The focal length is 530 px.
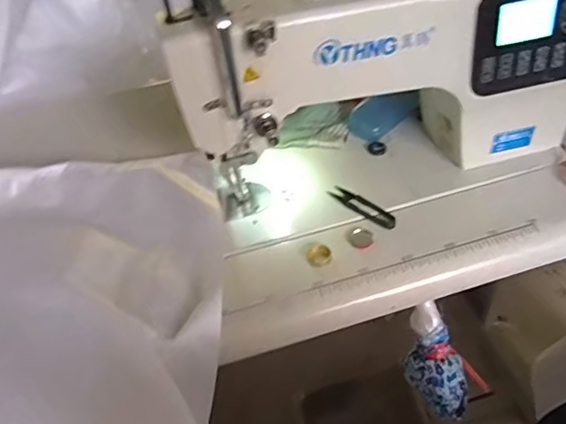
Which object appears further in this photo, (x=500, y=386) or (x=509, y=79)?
(x=500, y=386)

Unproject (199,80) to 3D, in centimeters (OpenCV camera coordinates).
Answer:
(-7.5, -12.1, 51.1)

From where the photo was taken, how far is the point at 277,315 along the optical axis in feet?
1.769

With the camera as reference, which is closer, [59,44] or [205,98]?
[205,98]

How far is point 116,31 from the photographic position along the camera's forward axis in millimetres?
1083

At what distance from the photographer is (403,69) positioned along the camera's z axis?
21.77 inches

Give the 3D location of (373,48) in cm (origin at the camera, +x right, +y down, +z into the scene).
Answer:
(9.2, -16.1, 53.6)

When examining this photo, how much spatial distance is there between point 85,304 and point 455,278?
0.386 meters

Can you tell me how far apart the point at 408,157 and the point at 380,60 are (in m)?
0.190

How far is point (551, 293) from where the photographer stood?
144.8 centimetres

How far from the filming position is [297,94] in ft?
1.805

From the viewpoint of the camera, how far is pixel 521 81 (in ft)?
1.920

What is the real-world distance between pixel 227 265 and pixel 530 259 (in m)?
0.341

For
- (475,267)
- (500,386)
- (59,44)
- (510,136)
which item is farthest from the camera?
(500,386)

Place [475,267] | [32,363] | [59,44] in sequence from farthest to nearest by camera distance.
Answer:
1. [59,44]
2. [475,267]
3. [32,363]

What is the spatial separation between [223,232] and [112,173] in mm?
191

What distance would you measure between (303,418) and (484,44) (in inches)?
35.35

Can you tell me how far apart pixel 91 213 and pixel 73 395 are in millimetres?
247

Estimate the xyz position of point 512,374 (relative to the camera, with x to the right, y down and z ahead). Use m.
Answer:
(0.552, 0.389, 1.207)

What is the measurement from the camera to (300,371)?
118.3 cm

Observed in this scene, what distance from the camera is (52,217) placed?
67.2cm

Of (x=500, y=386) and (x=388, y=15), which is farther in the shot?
(x=500, y=386)

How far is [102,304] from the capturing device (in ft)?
1.728
